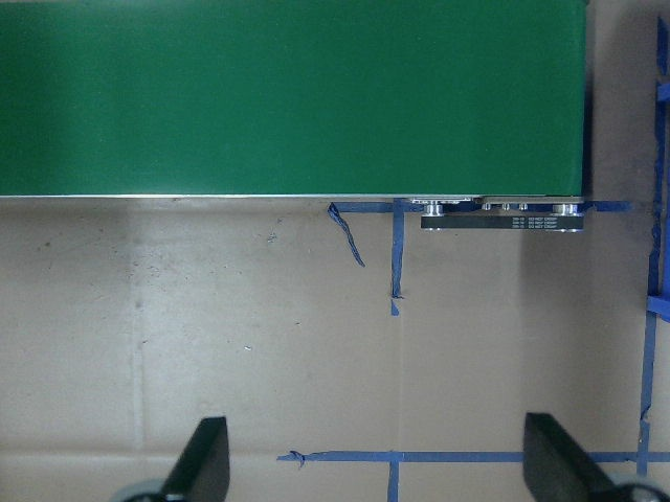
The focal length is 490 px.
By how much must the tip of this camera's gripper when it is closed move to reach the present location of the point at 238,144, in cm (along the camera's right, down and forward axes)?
(-8.9, -14.0, 21.9)

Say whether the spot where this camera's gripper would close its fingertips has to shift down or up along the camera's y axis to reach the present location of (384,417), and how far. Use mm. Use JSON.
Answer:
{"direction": "down", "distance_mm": 102}

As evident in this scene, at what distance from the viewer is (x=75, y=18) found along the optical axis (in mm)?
374

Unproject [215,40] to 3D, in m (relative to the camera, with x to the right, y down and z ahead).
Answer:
(-0.094, -0.162, 0.373)

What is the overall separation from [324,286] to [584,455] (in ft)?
1.13

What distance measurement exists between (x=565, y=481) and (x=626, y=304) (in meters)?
0.40

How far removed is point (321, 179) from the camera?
379mm

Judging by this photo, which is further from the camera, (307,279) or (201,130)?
(307,279)

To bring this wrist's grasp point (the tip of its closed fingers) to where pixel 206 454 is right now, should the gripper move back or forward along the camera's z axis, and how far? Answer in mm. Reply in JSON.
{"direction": "back", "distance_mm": 37}

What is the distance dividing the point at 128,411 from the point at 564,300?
427 millimetres

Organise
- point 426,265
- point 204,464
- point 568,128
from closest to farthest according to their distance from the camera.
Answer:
point 204,464 < point 568,128 < point 426,265

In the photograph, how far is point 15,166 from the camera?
382 mm

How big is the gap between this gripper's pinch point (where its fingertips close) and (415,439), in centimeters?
33.5

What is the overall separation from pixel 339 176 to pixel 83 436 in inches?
14.02

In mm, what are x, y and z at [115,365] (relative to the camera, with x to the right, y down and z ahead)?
(-211, 109, 464)

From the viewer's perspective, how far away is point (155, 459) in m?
0.47

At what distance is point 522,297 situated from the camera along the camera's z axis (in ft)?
1.49

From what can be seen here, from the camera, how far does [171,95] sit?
0.38 m

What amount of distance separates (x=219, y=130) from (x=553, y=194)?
0.26 meters

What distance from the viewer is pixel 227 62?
0.38 metres

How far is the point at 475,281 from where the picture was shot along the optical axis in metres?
0.45

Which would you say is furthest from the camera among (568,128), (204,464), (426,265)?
(426,265)

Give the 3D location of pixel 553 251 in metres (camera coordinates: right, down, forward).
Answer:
(0.200, 0.000, 0.450)

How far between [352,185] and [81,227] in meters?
0.26

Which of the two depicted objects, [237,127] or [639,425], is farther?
[639,425]

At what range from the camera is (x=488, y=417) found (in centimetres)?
46.3

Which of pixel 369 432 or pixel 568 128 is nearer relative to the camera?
pixel 568 128
